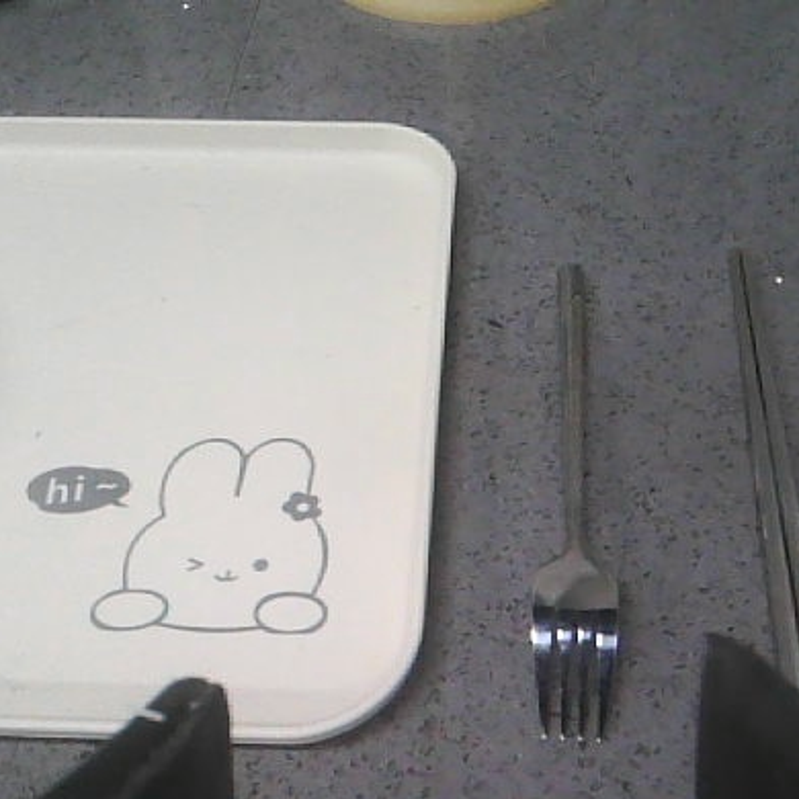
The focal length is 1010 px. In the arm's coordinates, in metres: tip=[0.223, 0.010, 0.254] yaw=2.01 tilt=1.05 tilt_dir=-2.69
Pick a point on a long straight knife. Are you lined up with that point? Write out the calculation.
Long straight knife: at (775, 494)
Spot straight below the gripper: below the picture
Offset right in the picture ≈ 0.089 m
Offset up in the picture ≈ 0.140 m
Picture right, in the arm's axes = (cos(yaw), sin(yaw)) = (cos(2.01), sin(2.01)) = (-0.425, 0.905)
Picture up, in the arm's axes = (-sin(yaw), cos(yaw)) = (-0.905, -0.425)
Move = offset right × picture right + offset up × picture up = 0.089 × (-0.425, 0.905) + 0.140 × (-0.905, -0.425) = (-0.165, 0.021) m
Goal = tip + move = (0.223, 0.010) + (-0.165, 0.021) = (0.058, 0.031) m
Distance to move = √((-0.165)² + 0.021²) = 0.166 m
Lined up (within 0.02 m)? 0.166 ≥ 0.02, so no
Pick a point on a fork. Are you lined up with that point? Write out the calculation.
Fork: at (572, 556)
Spot straight below the gripper: below the picture
Offset right in the picture ≈ 0.027 m
Offset up in the picture ≈ 0.120 m
Picture right, in the arm's axes = (cos(yaw), sin(yaw)) = (cos(2.01), sin(2.01)) = (-0.425, 0.905)
Picture up, in the arm's axes = (-sin(yaw), cos(yaw)) = (-0.905, -0.425)
Move = offset right × picture right + offset up × picture up = 0.027 × (-0.425, 0.905) + 0.120 × (-0.905, -0.425) = (-0.120, -0.027) m
Goal = tip + move = (0.223, 0.010) + (-0.120, -0.027) = (0.103, -0.017) m
Distance to move = √((-0.120)² + (-0.027)²) = 0.123 m
Lined up (within 0.02 m)? 0.123 ≥ 0.02, so no
